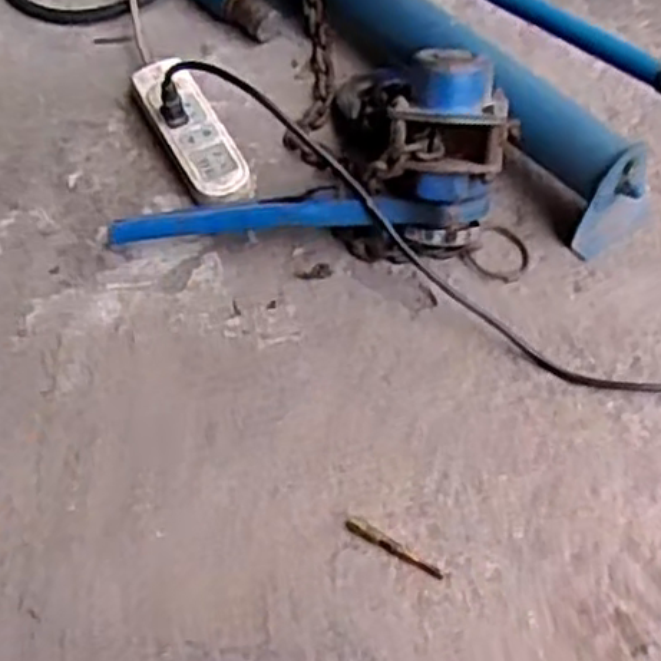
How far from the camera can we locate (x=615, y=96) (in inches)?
36.86

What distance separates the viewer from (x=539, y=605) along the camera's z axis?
0.670 m

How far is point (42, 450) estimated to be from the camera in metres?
0.724

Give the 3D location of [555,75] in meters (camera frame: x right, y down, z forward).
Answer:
(0.226, -0.255, 0.955)

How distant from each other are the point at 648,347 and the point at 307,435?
0.303 metres

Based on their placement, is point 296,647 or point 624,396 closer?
point 296,647

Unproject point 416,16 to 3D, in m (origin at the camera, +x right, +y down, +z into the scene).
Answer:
(0.082, -0.299, 0.910)

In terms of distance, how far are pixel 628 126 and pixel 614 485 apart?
37.3 centimetres

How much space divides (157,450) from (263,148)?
0.327 meters

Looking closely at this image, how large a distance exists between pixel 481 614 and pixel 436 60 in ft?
1.370

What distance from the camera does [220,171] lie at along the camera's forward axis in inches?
33.23

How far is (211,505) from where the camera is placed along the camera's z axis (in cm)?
70.4

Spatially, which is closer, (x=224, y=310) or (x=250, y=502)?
(x=250, y=502)

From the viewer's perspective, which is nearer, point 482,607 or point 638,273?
point 482,607

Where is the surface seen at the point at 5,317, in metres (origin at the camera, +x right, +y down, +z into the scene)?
(-0.277, -0.011, 0.790)

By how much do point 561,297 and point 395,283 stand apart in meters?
0.145

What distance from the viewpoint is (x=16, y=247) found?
830 mm

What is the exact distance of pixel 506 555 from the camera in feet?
2.266

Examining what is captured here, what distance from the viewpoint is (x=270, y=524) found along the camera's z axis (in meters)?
0.697

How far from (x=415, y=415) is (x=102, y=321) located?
274mm

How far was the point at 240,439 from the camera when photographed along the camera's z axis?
2.405ft
